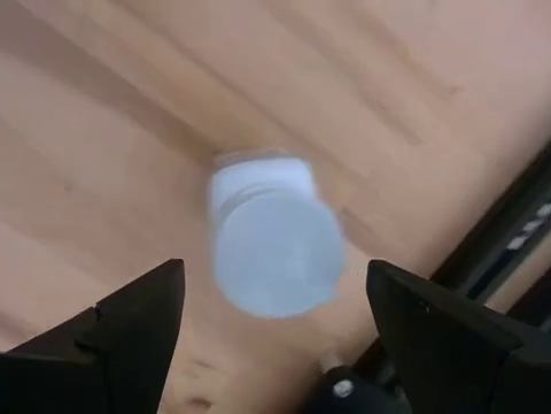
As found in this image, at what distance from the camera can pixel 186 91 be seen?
0.17 meters

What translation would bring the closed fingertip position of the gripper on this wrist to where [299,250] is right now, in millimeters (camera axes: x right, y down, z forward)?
(5, -7, 2)

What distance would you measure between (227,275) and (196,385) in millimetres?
135

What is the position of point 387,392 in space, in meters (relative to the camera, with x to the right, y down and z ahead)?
(0.060, 0.100, 0.204)

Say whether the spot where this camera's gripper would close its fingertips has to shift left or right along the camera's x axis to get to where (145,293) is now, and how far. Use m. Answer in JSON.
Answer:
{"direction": "left", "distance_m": 0.030}

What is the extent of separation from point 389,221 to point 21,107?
19.2cm

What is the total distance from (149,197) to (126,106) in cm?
4.5

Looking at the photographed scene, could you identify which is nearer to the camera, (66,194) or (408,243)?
(66,194)

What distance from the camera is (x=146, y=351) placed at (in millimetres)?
74

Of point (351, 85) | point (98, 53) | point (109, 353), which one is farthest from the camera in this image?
point (351, 85)

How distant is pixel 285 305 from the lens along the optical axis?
114 mm

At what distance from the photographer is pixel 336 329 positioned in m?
0.22

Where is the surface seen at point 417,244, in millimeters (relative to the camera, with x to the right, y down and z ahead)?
(78, 21, 212)

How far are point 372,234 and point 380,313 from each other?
0.360 feet

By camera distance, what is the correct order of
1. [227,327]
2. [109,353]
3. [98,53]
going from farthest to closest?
[227,327], [98,53], [109,353]

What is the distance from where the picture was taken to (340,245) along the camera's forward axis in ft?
0.37

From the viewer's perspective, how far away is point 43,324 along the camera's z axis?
0.623 ft

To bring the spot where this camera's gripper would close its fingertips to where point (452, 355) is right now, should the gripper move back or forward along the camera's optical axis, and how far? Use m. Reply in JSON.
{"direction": "back", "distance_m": 0.037}

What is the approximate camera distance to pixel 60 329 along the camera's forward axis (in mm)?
63

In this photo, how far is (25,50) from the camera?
0.522 ft

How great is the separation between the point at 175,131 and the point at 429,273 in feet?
0.52

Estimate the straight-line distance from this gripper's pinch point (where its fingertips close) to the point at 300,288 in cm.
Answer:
0.8

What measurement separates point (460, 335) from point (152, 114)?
0.15 meters

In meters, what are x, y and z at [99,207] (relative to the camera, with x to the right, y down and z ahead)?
(-0.088, 0.000, 0.180)

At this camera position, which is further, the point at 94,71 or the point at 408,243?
the point at 408,243

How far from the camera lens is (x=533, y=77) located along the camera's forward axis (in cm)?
19.9
